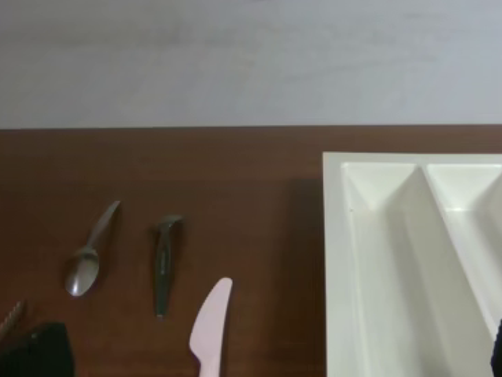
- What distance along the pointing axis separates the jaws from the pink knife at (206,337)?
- About 6.2 inches along the axis.
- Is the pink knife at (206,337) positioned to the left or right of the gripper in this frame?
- The pink knife at (206,337)? left.
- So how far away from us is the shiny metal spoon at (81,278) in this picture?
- 13.9 inches.
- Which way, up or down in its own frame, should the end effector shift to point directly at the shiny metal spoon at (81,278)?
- Go down.
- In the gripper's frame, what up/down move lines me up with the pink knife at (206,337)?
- Go 6.1 inches down.
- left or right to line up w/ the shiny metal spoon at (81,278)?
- Looks like left.
